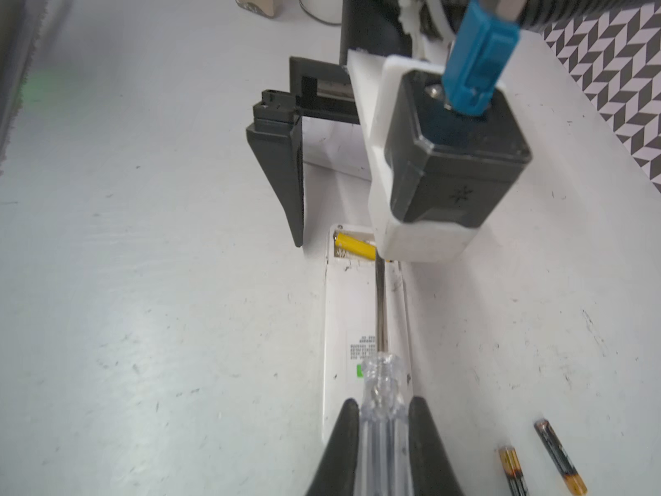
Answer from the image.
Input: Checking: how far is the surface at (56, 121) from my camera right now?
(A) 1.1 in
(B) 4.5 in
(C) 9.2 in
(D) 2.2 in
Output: (C) 9.2 in
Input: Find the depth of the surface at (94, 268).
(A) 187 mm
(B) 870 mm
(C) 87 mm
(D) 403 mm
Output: (A) 187 mm
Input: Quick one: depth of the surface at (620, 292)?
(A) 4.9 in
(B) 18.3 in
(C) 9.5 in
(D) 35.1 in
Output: (C) 9.5 in
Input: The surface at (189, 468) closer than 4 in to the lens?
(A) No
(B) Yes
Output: (A) No
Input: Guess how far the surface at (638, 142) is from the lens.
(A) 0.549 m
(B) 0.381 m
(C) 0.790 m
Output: (B) 0.381 m
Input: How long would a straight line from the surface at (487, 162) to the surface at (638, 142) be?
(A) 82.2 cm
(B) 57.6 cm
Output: (B) 57.6 cm
